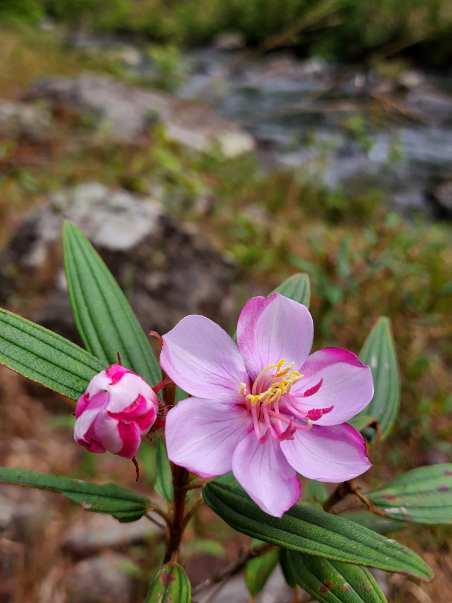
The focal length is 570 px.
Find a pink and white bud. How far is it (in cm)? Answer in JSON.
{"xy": [116, 412], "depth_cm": 13.6}
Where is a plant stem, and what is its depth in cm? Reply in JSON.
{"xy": [176, 513], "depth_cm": 17.4}
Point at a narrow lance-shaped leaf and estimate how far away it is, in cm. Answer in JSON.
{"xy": [313, 533], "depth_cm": 14.8}
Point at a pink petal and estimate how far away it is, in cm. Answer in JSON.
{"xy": [327, 453], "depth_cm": 15.9}
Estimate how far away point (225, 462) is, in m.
0.152
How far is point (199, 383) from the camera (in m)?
0.161
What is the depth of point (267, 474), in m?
0.154
